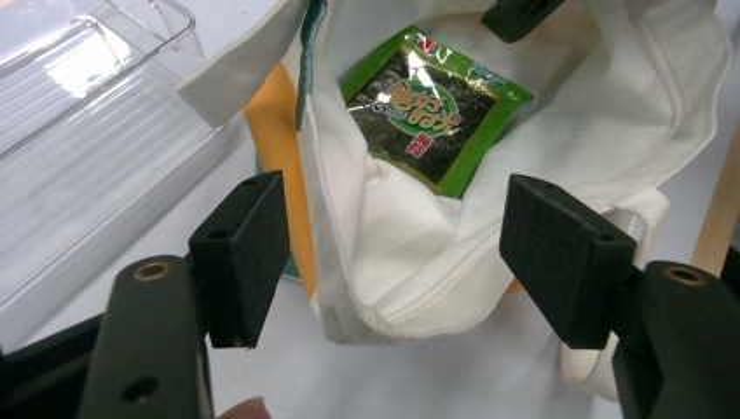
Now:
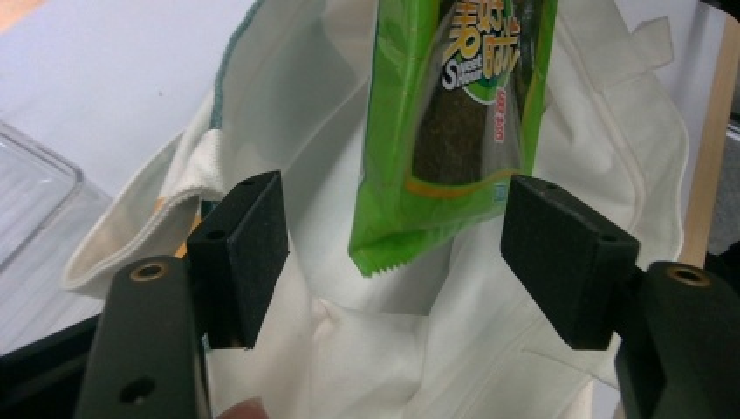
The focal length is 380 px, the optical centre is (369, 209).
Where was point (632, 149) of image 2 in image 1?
[673, 69]
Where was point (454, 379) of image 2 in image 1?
[488, 229]
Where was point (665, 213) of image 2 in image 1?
[702, 112]
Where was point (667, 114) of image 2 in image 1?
[712, 35]
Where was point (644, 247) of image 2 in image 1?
[678, 141]
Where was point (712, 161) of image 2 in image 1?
out of view
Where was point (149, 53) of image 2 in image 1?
out of view
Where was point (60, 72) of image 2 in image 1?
out of view
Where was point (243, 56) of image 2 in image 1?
out of view
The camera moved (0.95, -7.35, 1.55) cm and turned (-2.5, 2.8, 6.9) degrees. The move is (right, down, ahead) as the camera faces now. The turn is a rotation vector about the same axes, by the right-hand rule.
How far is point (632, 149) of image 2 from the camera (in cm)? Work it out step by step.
Match in image 1: (673, 69)
Lens distortion: small
Corrected for the turn = (673, 69) rotated by (2.5, -2.8, -6.9) degrees = (630, 21)
Parallax in y = 21 - 149 = -128 px
Pixels from centre = 21 - 209 = -188 px
Depth = (focal length · move down - pixels from centre · move ahead) / parallax = (380 · (-7.35) - (-188) · 1.55) / (-128) = (-2793 - (-291.4)) / (-128) = -2501.6 / (-128) = 19.5 cm
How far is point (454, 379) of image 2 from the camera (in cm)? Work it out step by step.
Match in image 1: (488, 229)
Lens distortion: small
Corrected for the turn = (488, 229) rotated by (2.5, -2.8, -6.9) degrees = (468, 199)
Parallax in y = 199 - 379 = -180 px
Pixels from centre = 199 - 209 = -10 px
Depth = (focal length · move down - pixels from centre · move ahead) / parallax = (380 · (-7.35) - (-10) · 1.55) / (-180) = (-2793 - (-15.5)) / (-180) = -2777.5 / (-180) = 15.4 cm
